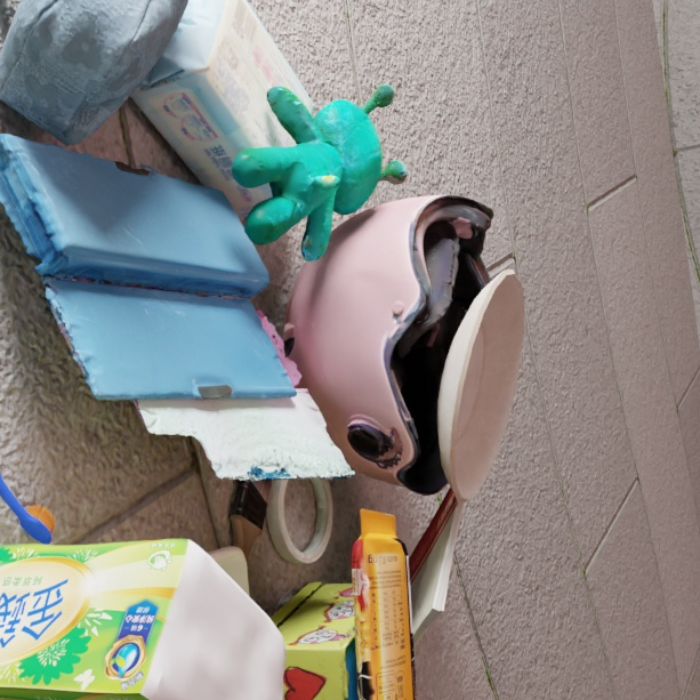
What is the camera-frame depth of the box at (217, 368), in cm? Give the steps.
Opposite edges: (45, 279), (352, 473)
Actual span across the line of sight ≈ 24.9 cm
Span in pixels = √((352 - 45)² + (473 - 279)²) = 363 px
Focal length ≈ 1050 px
Distance = focal length × actual span / span in pixels = 1050 × 24.9 / 363 = 72.0 cm
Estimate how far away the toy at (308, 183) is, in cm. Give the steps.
Opposite edges: (303, 103), (304, 259)
Actual span across the line of sight ≈ 11.6 cm
Span in pixels = √((304 - 303)² + (259 - 103)²) = 156 px
Distance = focal length × actual span / span in pixels = 1050 × 11.6 / 156 = 78.1 cm
